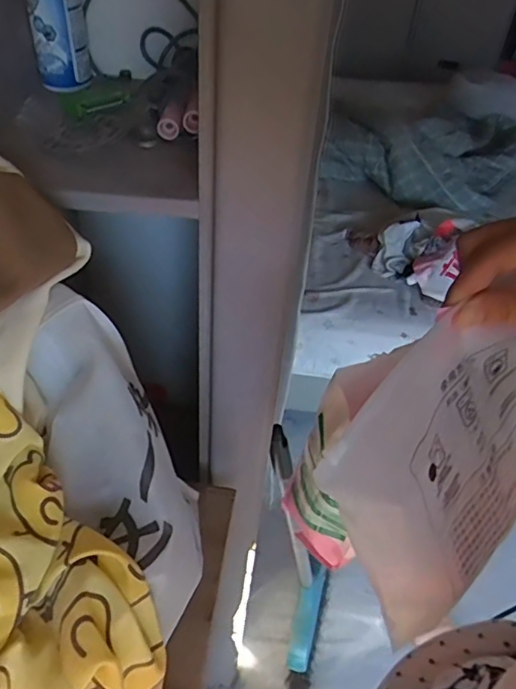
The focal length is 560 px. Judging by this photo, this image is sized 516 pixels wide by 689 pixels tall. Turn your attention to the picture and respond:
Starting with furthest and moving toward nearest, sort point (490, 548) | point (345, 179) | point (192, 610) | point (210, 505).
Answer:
point (345, 179)
point (210, 505)
point (192, 610)
point (490, 548)

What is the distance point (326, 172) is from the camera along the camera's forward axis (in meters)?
1.880

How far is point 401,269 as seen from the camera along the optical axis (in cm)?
153.2

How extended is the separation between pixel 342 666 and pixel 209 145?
118.3 centimetres

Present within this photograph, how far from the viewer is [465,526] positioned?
0.349m

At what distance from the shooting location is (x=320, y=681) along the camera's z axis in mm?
1202

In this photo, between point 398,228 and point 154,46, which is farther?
point 398,228

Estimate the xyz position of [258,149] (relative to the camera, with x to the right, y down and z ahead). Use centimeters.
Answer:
(0.0, -13.2, 37.9)

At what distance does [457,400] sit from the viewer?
1.078ft

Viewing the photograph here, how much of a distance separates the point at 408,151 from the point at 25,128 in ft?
4.805

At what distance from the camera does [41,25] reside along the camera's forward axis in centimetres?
49.4

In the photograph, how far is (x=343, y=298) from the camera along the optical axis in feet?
4.743

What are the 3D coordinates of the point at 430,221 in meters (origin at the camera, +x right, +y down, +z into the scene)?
(0.467, -0.334, 1.539)

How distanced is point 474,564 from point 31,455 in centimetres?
28.6

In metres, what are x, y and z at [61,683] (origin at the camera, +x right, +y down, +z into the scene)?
(-0.099, 0.170, 0.283)

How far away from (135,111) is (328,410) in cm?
34.0

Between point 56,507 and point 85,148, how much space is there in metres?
0.291

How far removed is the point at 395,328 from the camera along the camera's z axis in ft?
4.556

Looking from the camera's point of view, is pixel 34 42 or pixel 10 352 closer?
pixel 10 352

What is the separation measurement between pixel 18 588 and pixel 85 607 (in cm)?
4.0

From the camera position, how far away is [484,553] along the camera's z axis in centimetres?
36.6

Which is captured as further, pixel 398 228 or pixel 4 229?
pixel 398 228

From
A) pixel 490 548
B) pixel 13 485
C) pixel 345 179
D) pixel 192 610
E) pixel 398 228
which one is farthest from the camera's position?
pixel 345 179
